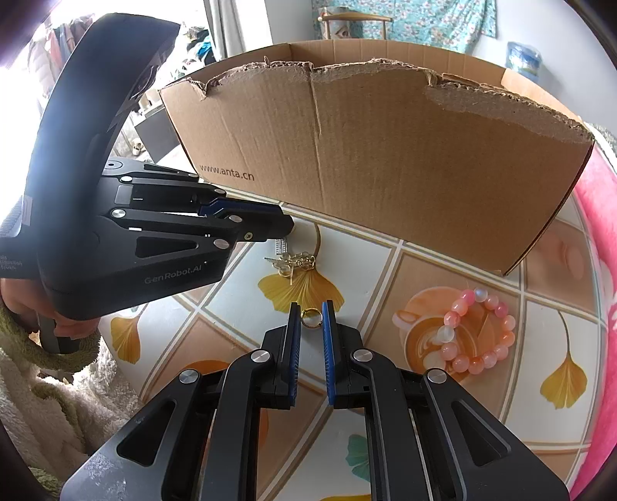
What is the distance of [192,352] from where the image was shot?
12.1 cm

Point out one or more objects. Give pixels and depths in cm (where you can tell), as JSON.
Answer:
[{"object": "pink bead bracelet", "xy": [478, 331]}, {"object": "table", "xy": [397, 427], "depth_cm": 4.6}]

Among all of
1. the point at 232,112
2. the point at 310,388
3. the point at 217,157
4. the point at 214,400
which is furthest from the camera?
the point at 217,157

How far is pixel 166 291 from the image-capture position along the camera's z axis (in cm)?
7.6

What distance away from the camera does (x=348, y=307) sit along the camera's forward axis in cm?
12.9

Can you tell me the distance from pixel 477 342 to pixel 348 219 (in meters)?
0.116

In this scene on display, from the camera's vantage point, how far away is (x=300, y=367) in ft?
0.366

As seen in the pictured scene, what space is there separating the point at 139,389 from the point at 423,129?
21.9 cm

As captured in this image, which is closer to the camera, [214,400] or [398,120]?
[214,400]

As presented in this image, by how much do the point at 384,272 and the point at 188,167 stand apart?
261 millimetres

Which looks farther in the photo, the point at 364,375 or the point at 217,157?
the point at 217,157

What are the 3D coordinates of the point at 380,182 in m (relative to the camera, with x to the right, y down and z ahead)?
(0.036, -0.039, 0.123)

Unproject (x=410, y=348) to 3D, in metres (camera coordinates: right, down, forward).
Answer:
(0.050, 0.050, 0.110)

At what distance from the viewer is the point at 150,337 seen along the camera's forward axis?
0.417 feet

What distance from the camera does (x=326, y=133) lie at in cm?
11.4

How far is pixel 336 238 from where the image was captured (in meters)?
0.158

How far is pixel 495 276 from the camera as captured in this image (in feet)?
0.404

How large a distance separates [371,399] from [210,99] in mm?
185
